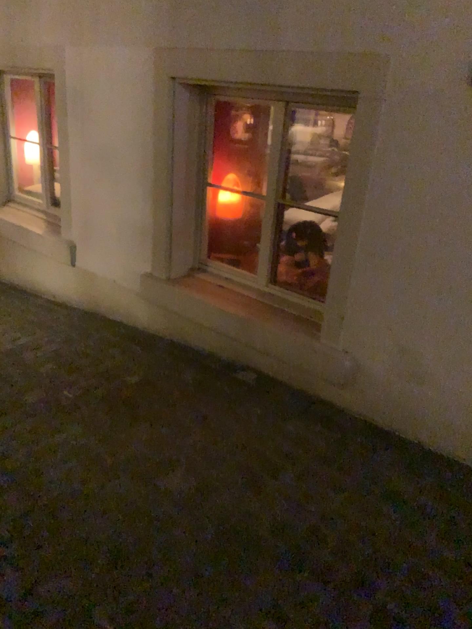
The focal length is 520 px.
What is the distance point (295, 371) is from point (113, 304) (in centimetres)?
140

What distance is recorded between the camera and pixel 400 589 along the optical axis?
1.50m

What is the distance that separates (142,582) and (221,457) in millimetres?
602

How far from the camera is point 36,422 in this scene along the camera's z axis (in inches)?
88.1

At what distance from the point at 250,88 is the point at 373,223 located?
33.4 inches

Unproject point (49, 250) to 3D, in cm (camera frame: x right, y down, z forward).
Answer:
(-132, -40, 372)

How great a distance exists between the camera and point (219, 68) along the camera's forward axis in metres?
2.34

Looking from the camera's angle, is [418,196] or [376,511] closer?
[376,511]

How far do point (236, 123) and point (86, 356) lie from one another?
1.46 meters

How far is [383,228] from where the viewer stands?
2.04 meters

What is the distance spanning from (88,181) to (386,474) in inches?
93.4

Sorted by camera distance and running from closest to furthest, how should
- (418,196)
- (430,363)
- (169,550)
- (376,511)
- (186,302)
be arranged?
(169,550)
(376,511)
(418,196)
(430,363)
(186,302)

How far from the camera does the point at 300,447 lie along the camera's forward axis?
2.10 m

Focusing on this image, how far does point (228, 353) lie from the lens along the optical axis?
2744 mm

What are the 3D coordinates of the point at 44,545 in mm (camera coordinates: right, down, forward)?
(-591, 737, 1625)

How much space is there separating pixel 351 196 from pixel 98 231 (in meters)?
1.77

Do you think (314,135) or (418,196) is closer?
(418,196)

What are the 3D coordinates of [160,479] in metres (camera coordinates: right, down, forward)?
(-0.27, 0.63, 1.91)

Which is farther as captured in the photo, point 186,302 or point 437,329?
point 186,302

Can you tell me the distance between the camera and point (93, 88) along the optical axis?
2951 mm

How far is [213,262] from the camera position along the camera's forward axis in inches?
121

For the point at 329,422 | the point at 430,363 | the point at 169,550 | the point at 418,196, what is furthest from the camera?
the point at 329,422

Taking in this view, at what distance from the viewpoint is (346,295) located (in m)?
2.21
